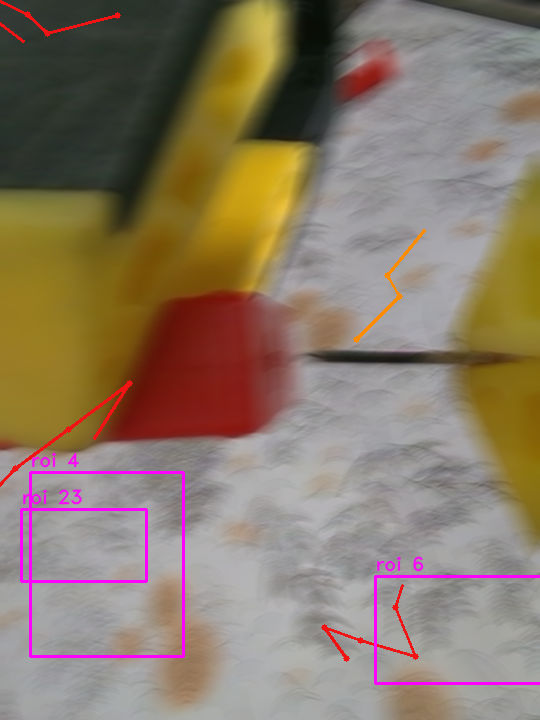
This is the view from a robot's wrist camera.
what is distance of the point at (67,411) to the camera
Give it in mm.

67

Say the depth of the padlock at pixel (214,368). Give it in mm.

72

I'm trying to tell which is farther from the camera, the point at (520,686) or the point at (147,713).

point at (147,713)

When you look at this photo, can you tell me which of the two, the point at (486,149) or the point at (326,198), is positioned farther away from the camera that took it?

point at (326,198)

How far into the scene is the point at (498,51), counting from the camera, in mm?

395

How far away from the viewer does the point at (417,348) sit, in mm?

311

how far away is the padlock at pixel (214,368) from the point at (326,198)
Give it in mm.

396

